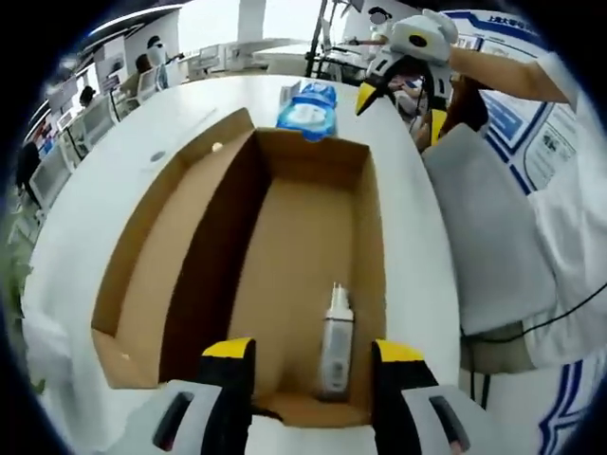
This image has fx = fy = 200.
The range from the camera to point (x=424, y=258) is 269 mm.
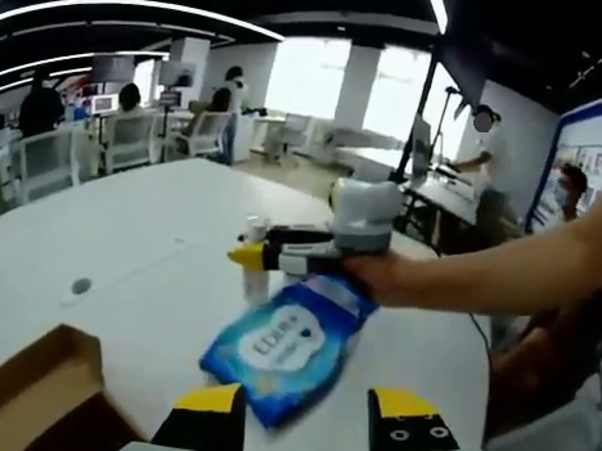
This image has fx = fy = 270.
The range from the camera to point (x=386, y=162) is 2195 mm.
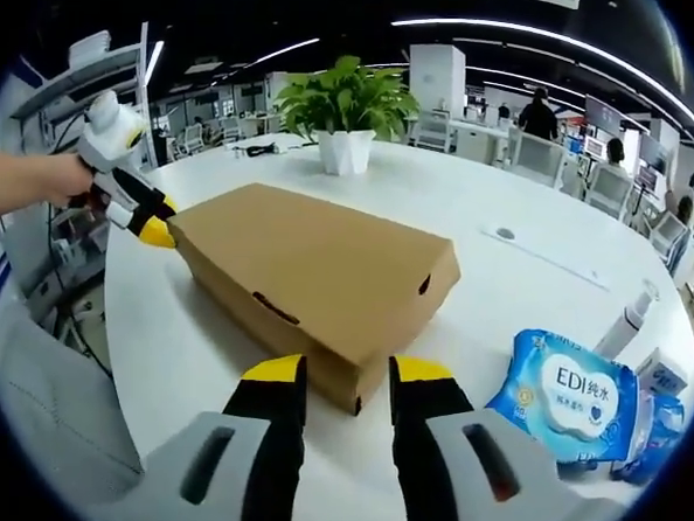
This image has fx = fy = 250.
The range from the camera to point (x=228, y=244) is 202 mm.
